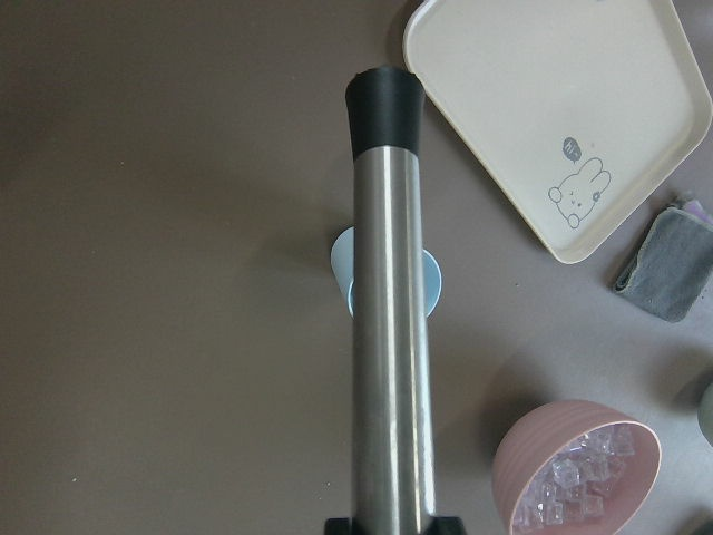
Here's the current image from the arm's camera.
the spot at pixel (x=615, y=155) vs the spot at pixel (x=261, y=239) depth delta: 0.087 m
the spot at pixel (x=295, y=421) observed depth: 0.510 m
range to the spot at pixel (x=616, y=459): 0.603 m
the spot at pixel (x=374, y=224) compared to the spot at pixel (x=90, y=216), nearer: the spot at pixel (x=374, y=224)
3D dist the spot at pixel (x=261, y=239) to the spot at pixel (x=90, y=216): 0.126 m
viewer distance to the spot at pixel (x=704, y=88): 0.512 m
